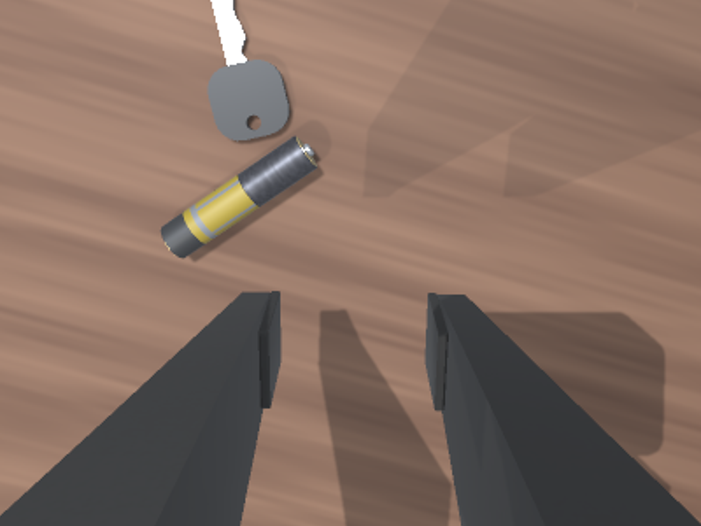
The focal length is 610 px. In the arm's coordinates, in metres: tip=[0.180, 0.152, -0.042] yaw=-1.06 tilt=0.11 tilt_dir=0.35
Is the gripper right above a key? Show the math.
Key: pixel (240, 76)
Spot straight below the gripper: (351, 262)
Gap right in the image ~ -0.030 m
Gap up in the image ~ 0.051 m
Image right, in the arm's axes = (cos(yaw), sin(yaw)) = (cos(-1.06), sin(-1.06)) = (0.489, -0.872)
Image up, in the arm's axes = (-sin(yaw), cos(yaw)) = (0.872, 0.489)
Move = gap right * image right + gap up * image up = -0.030 * (0.489, -0.872) + 0.051 * (0.872, 0.489) = (0.030, 0.051) m
Goal = tip + move = (0.180, 0.152) + (0.030, 0.051) = (0.210, 0.203) m
Length of the move = sqrt(0.030**2 + 0.051**2) = 0.059 m
Lined up (within 0.02 m)? 0.059 >= 0.02, so no
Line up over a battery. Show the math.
Battery: pixel (239, 197)
Spot straight below the gripper: (351, 262)
Gap right in the image ~ -0.030 m
Gap up in the image ~ 0.020 m
Image right, in the arm's axes = (cos(yaw), sin(yaw)) = (cos(-1.06), sin(-1.06)) = (0.489, -0.872)
Image up, in the arm's axes = (-sin(yaw), cos(yaw)) = (0.872, 0.489)
Move = gap right * image right + gap up * image up = -0.030 * (0.489, -0.872) + 0.020 * (0.872, 0.489) = (0.003, 0.036) m
Goal = tip + move = (0.180, 0.152) + (0.003, 0.036) = (0.183, 0.188) m
Length of the move = sqrt(0.003**2 + 0.036**2) = 0.036 m
Already lined up (within 0.02 m)? 0.036 >= 0.02, so no
